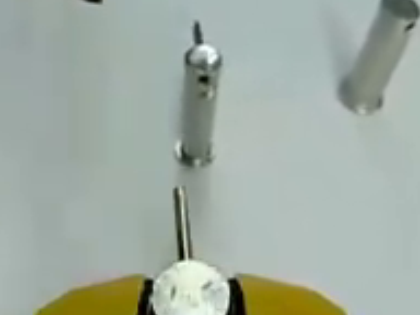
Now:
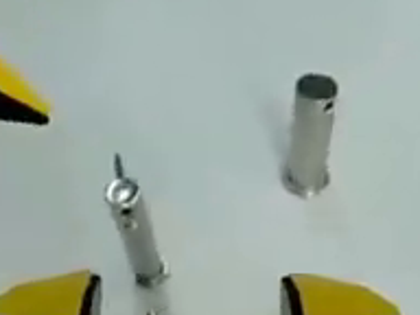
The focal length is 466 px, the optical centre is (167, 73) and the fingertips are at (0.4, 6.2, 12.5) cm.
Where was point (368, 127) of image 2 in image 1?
out of view
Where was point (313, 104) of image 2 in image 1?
[395, 21]
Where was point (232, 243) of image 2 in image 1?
[283, 144]
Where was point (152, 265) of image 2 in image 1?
[200, 145]
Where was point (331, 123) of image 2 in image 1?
[403, 47]
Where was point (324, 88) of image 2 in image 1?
[408, 9]
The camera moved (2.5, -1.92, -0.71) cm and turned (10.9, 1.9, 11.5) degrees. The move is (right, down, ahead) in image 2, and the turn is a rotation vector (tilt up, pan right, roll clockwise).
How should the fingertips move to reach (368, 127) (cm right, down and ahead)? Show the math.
Same point in image 1: out of view, so can't triangulate
Estimated depth ≈ 26.1 cm
Right of the camera ≈ 12.1 cm
Down from the camera ≈ 3.3 cm
From the fingertips = (right, down, depth) - fingertips = (12.1, 3.3, 26.1) - (0.4, 6.2, 12.5) = (11.7, -2.9, 13.6) cm
If I closed now, would that point be between the fingertips? no
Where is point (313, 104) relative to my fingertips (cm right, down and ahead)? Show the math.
Same point in image 1: (395, 21)
Lens distortion: too large to triangulate
Estimated depth ≈ 19.6 cm
Right of the camera ≈ 6.4 cm
Down from the camera ≈ 1.4 cm
From the fingertips = (right, down, depth) - fingertips = (6.4, 1.4, 19.6) - (0.4, 6.2, 12.5) = (6.0, -4.8, 7.1) cm
If I closed now, would that point be between the fingertips? no
